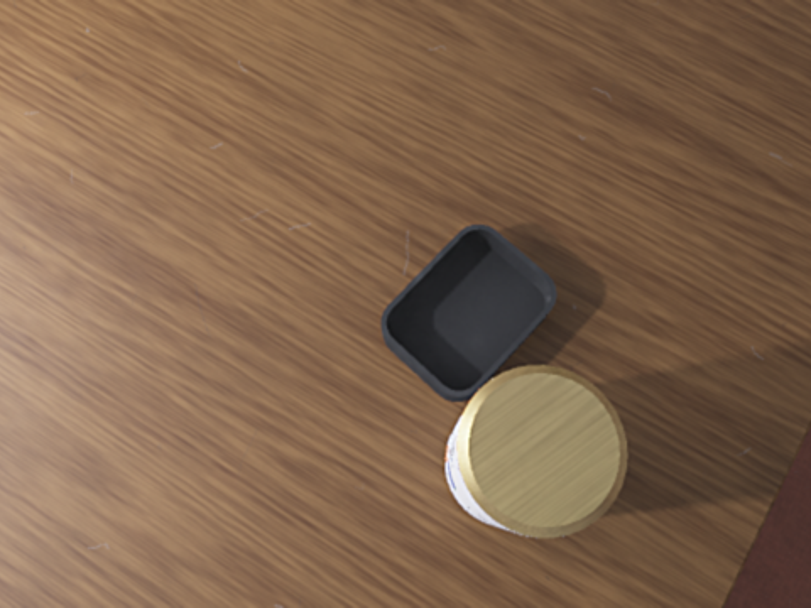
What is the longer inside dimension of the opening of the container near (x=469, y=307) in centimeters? 8.0
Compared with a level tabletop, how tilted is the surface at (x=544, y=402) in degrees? 0
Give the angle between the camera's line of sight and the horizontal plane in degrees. 75
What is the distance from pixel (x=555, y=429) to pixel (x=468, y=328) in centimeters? 13.9
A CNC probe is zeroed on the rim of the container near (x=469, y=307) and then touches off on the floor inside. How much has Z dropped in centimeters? 2.0
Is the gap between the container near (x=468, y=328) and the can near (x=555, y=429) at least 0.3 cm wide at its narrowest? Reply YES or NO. YES
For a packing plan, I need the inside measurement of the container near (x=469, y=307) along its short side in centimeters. 6.0
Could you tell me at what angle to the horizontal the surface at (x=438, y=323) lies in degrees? 0
